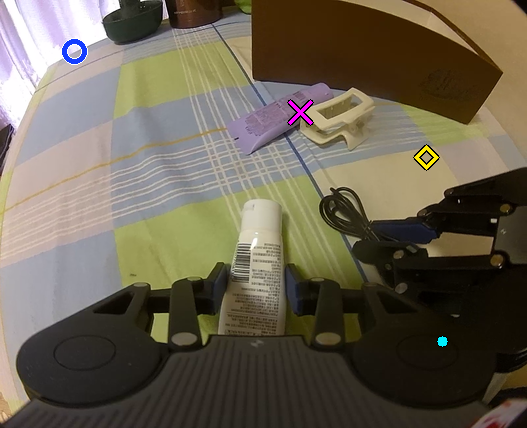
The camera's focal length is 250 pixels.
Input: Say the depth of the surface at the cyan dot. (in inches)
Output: Looks like 1.9 inches.
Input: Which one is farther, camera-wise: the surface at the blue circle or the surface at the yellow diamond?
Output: Looks like the surface at the blue circle.
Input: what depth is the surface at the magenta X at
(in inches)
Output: I'd estimate 8.4 inches.
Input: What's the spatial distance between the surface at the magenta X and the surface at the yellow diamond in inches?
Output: Roughly 6.1 inches in a straight line.
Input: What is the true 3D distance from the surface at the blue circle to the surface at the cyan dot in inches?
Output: That's roughly 27.4 inches.
